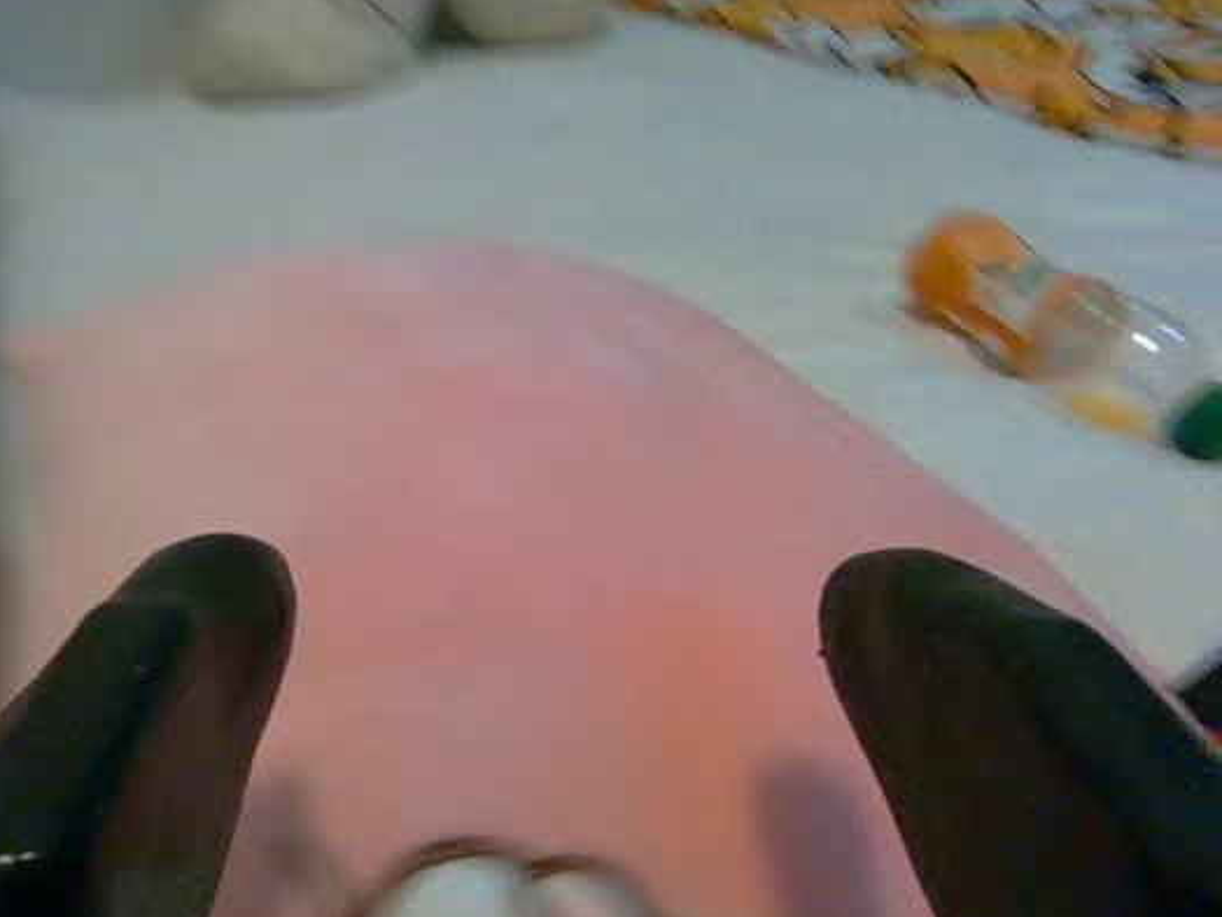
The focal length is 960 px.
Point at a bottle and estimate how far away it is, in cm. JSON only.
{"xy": [1125, 362], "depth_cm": 48.1}
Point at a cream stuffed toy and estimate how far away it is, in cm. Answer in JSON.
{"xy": [322, 12], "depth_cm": 95.8}
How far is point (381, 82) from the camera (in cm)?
98.2
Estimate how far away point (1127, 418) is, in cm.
46.4
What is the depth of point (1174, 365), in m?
0.499
